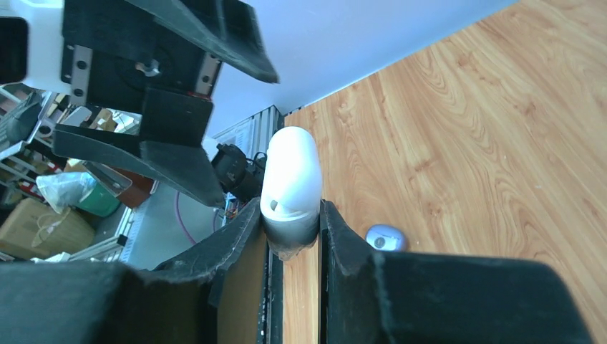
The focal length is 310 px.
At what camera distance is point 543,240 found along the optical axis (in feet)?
1.226

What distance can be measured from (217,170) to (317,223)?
510mm

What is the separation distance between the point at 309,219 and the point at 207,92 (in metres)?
0.168

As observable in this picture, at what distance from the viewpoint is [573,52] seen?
50.1 cm

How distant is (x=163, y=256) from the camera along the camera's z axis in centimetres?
76.1

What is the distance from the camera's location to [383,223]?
50.2 centimetres

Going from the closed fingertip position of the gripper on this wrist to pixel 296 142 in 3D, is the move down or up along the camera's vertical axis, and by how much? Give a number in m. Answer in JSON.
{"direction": "up", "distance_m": 0.030}

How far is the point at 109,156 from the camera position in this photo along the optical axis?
212 millimetres

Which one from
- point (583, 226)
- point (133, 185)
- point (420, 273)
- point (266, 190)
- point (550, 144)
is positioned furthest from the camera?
point (133, 185)

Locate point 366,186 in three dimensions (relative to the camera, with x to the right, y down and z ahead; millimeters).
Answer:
(121, 30, 563)

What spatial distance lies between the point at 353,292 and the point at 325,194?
0.564 metres

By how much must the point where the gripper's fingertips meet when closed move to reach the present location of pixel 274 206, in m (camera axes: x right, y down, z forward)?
(-0.004, -0.004, -0.032)

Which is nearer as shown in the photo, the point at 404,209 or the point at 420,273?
the point at 420,273

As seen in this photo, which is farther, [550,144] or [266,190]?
[550,144]

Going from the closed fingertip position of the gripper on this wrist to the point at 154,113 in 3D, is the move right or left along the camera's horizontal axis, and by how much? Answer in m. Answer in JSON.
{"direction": "left", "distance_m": 0.103}

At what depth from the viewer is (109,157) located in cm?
21.3

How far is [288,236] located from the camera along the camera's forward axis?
11.9 centimetres

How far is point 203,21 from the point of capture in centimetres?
17.6

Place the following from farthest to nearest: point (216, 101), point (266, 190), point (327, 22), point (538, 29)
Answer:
point (216, 101)
point (327, 22)
point (538, 29)
point (266, 190)

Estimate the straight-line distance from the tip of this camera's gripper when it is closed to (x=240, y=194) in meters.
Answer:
0.534

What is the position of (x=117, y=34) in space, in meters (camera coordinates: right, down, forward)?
(-0.115, -0.085, 0.191)

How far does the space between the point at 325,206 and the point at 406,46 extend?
0.776 meters

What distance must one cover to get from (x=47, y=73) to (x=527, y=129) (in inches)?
22.76

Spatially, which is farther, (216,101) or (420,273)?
(216,101)

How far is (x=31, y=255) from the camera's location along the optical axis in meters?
2.788

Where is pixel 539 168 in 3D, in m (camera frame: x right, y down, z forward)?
(0.334, -0.002, 0.425)

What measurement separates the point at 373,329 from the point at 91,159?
0.237 meters
